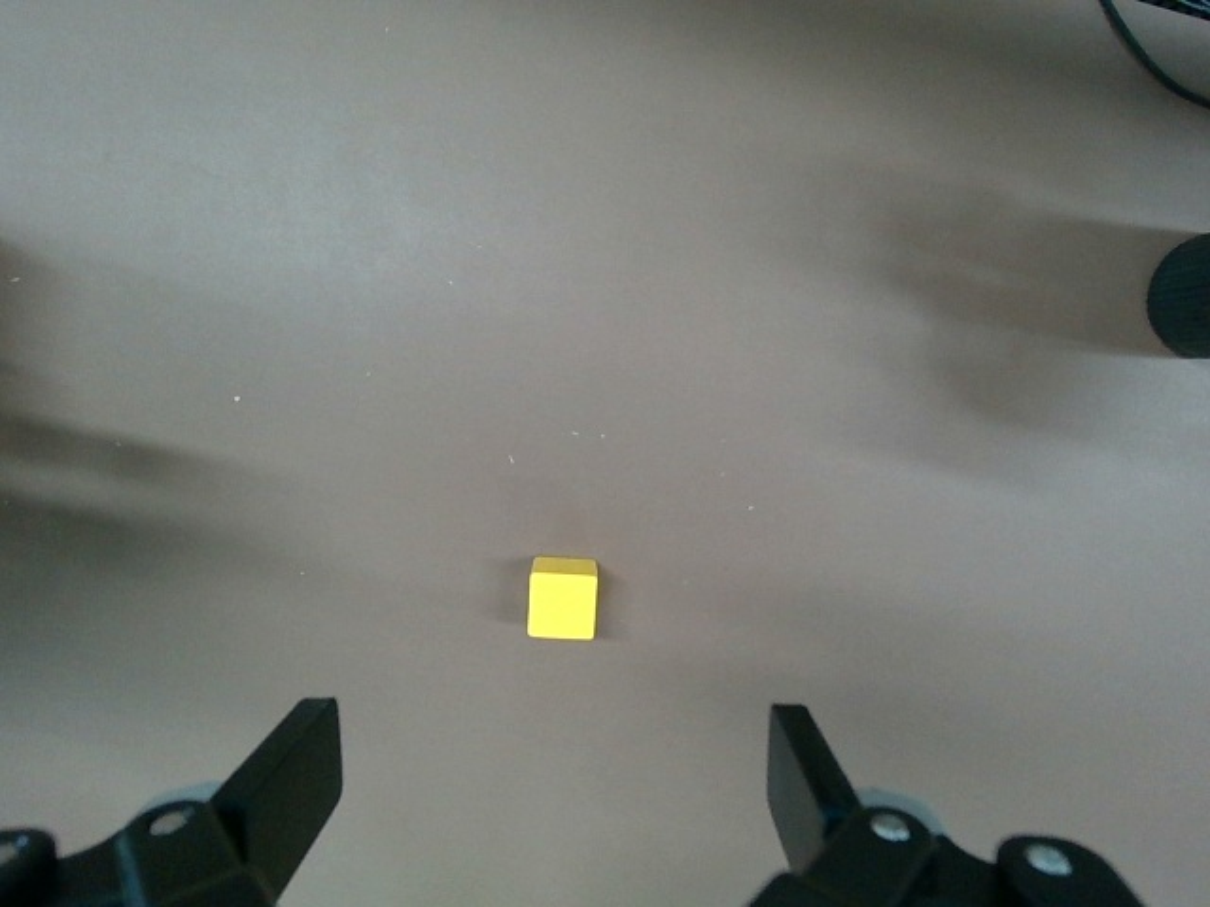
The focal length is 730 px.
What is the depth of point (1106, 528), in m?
0.581
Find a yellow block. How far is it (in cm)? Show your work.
Position in the image: (560, 584)
Endpoints: (560, 637), (565, 557)
Span in the image = sqrt((565 - 560)^2 + (637 - 557)^2) = 80 px
Physical span: about 6.0 cm
Distance from the camera = focal length * physical span / span in the image = 730 * 6.0 / 80 = 54.8 cm
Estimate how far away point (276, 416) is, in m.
0.567
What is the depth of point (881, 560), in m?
0.584
